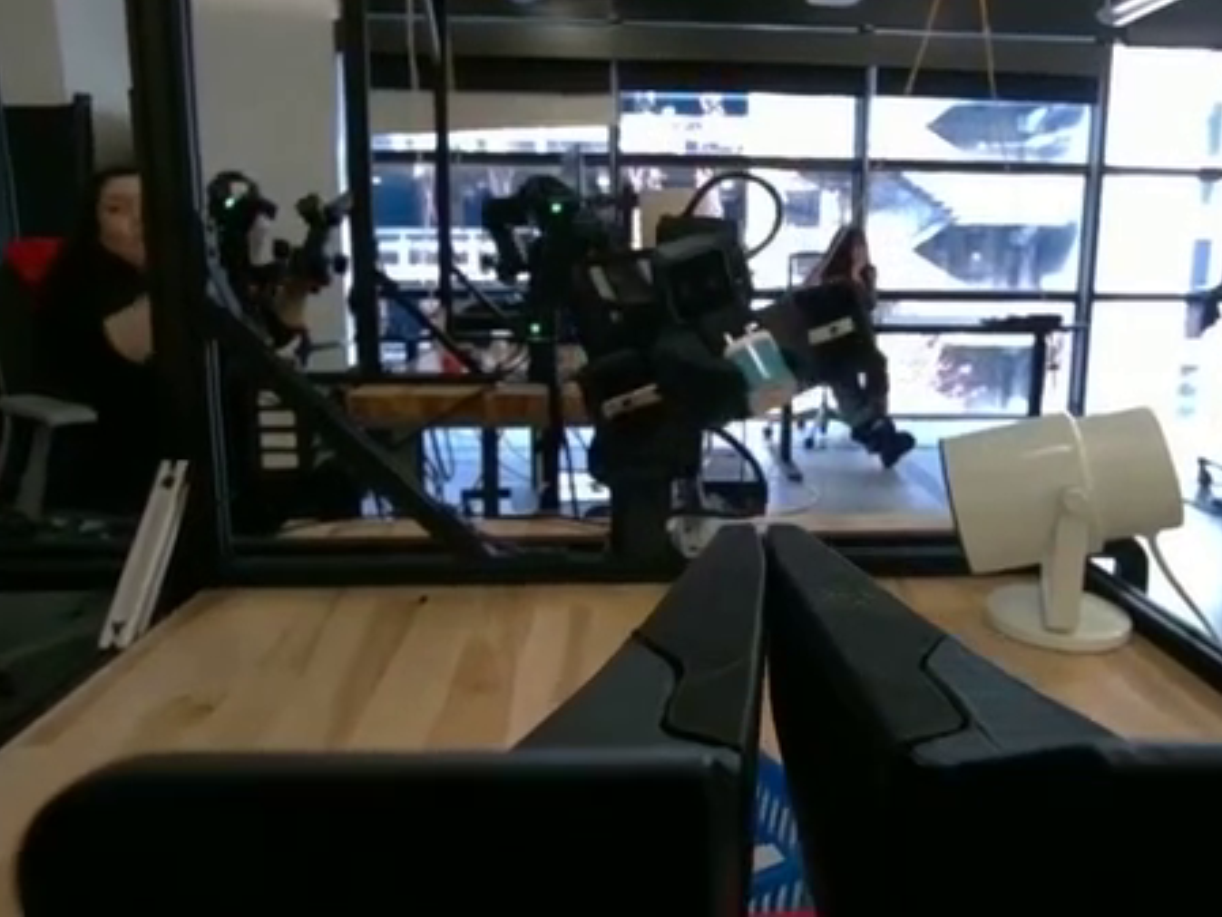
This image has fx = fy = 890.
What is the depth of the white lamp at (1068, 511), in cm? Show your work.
Actual size: about 16.8 cm
Opposite edges: (1048, 418), (1099, 652)
Apparent size = sqrt((1099 - 1048)^2 + (652 - 418)^2) = 239 px
Distance from the camera = focal length * actual size / apparent size = 890 * 16.8 / 239 = 62.6 cm
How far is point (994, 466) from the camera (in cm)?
62.9
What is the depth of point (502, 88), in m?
4.178
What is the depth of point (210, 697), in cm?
54.0
